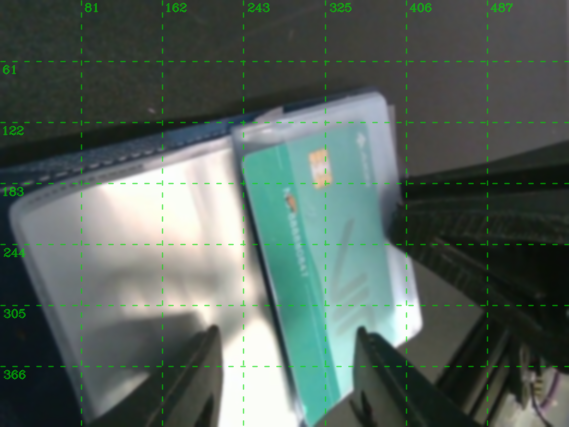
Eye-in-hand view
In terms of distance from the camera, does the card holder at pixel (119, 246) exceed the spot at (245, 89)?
no
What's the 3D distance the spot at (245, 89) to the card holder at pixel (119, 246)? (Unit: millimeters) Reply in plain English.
Around 59 mm, point to point.
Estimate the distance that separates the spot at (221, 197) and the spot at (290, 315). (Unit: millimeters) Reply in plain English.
Somewhere around 40 mm.
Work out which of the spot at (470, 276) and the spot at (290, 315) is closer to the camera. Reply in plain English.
The spot at (290, 315) is closest.
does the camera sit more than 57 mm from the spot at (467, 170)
yes
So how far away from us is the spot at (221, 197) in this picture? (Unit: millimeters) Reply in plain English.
About 93 mm.
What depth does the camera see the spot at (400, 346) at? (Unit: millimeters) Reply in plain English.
That's 183 mm.
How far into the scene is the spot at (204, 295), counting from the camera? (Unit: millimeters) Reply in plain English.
Maybe 90 mm.
